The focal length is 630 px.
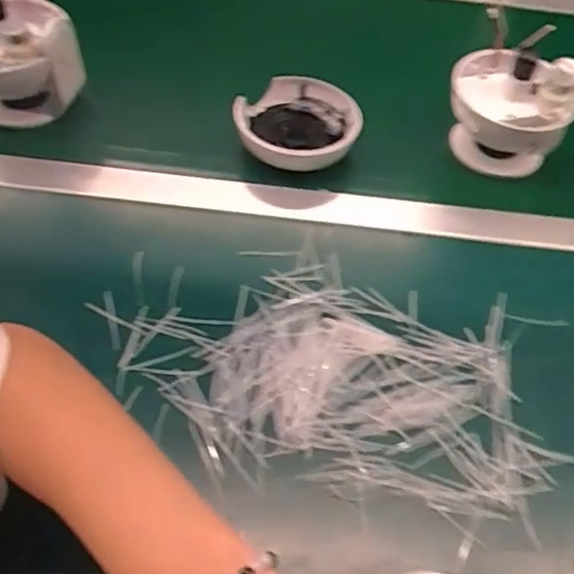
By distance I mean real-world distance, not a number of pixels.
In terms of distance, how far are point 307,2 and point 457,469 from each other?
696mm

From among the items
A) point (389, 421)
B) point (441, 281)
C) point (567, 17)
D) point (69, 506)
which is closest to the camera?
point (69, 506)

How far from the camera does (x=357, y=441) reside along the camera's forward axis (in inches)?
17.39

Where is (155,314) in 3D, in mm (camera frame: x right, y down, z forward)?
(-103, 22, 507)

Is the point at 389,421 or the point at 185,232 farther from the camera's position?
the point at 185,232

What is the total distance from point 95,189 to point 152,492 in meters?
0.372

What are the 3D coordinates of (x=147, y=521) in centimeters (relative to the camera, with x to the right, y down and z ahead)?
(-5.9, 9.9, 27.5)

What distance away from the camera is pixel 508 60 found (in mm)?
618

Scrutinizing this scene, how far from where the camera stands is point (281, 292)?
519 mm

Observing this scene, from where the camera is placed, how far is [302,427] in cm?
44.4

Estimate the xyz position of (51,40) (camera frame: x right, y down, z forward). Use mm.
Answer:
(-221, -233, 607)

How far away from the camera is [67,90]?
63.1 centimetres

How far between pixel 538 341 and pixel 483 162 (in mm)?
217

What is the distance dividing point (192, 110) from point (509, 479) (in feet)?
2.675

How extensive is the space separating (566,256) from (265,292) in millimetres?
276

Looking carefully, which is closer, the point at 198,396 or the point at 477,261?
the point at 198,396

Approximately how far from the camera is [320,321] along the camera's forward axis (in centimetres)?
49.8

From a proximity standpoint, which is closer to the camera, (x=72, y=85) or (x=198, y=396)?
(x=198, y=396)

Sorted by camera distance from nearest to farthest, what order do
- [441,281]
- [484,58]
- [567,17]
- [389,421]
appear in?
[389,421], [441,281], [484,58], [567,17]

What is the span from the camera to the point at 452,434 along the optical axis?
0.444 metres

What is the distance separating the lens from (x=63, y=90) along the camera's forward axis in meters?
0.629

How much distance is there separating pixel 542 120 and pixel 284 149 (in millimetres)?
249

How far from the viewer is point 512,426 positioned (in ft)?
1.476
